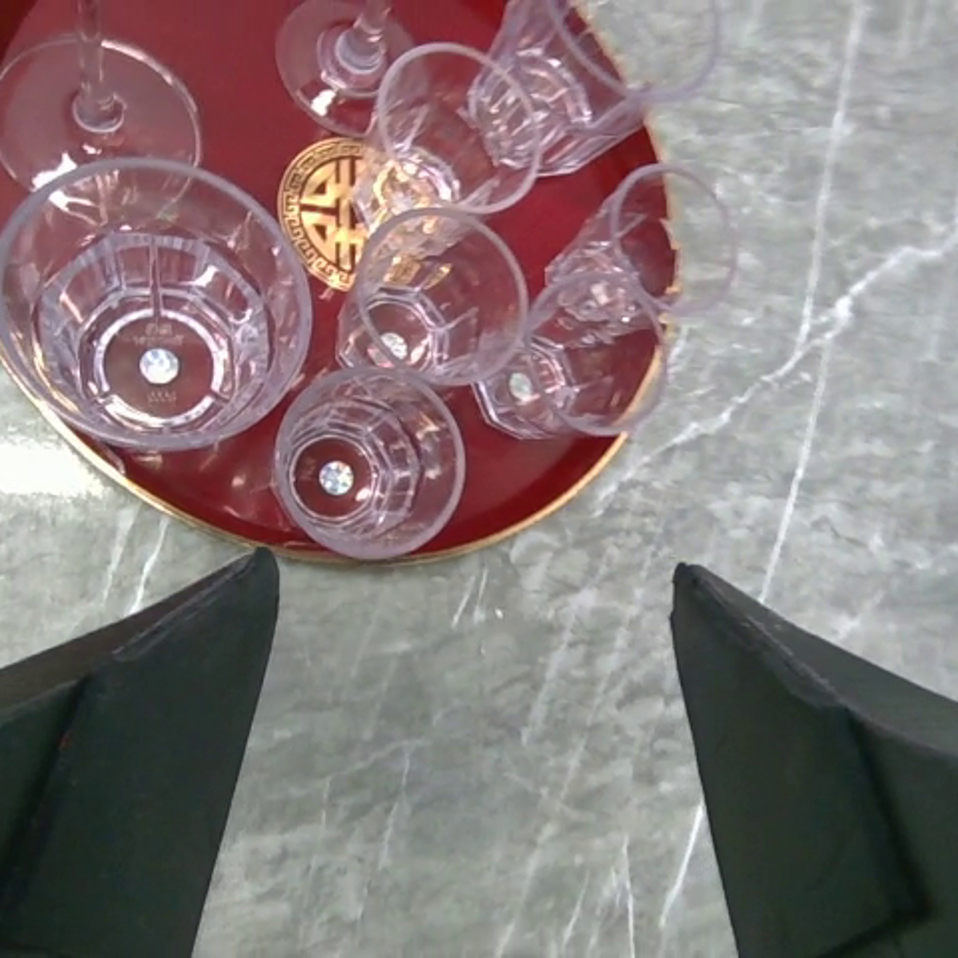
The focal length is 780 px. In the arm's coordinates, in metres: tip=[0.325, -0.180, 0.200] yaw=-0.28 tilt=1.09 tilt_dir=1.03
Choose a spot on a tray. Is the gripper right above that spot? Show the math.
Tray: at (168, 515)
Spot straight below the gripper: (287, 587)
Error right in the image ≈ -0.046 m
Error up in the image ≈ 0.026 m
Image right, in the arm's axes = (cos(yaw), sin(yaw)) = (cos(-0.28), sin(-0.28)) = (0.961, -0.276)
Image up, in the arm's axes = (-sin(yaw), cos(yaw)) = (0.276, 0.961)
Move = error right × image right + error up × image up = -0.046 × (0.961, -0.276) + 0.026 × (0.276, 0.961) = (-0.037, 0.038) m
New position = tip + move = (0.325, -0.180) + (-0.037, 0.038) = (0.288, -0.142) m
Length of the move = √((-0.037)² + 0.038²) = 0.053 m
Lined up (within 0.02 m)? 0.053 ≥ 0.02, so no
